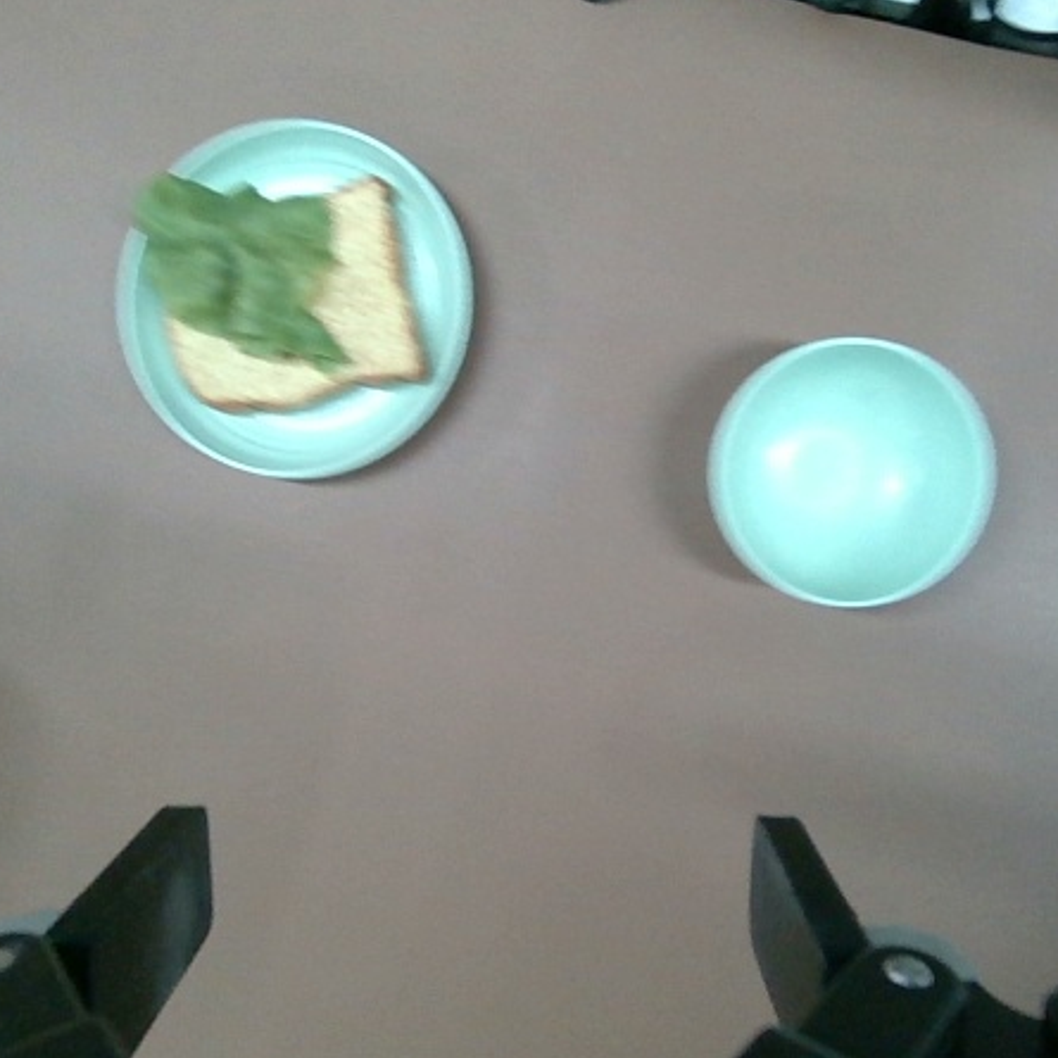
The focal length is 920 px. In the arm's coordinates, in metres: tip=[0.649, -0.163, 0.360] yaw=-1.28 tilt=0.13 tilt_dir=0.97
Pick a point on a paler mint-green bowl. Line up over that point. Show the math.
Paler mint-green bowl: at (854, 471)
Going straight down, the gripper lands at: (574, 631)
Gap right in the picture: about 0.155 m
Gap up in the picture: about 0.087 m
Picture right, in the arm's axes = (cos(yaw), sin(yaw)) = (cos(-1.28), sin(-1.28)) = (0.287, -0.958)
Picture up, in the arm's axes = (-sin(yaw), cos(yaw)) = (0.958, 0.287)
Move = gap right * picture right + gap up * picture up = 0.155 * (0.287, -0.958) + 0.087 * (0.958, 0.287) = (0.128, -0.124) m
Target = tip + move = (0.649, -0.163) + (0.128, -0.124) = (0.777, -0.287) m
Length of the move = sqrt(0.128^2 + (-0.124)^2) = 0.178 m
Lined up before the move (within 0.02 m)? 0.178 >= 0.02, so no
